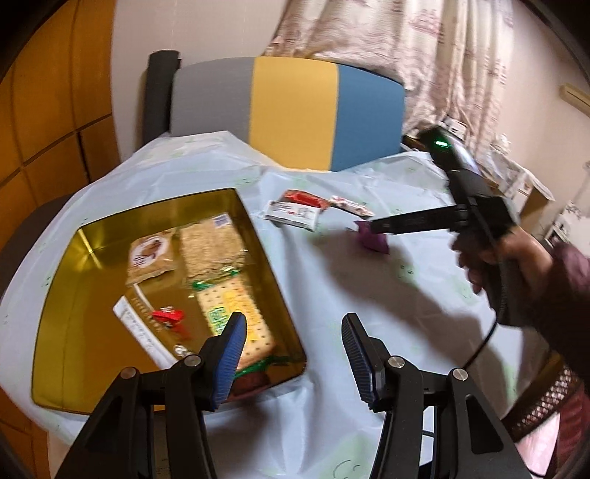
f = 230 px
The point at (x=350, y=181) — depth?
roughly 0.502 m
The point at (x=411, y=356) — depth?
roughly 0.206 m
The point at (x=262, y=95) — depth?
roughly 0.789 m
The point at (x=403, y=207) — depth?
roughly 0.454 m
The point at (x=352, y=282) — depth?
roughly 0.277 m
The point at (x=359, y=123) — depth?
roughly 0.891 m
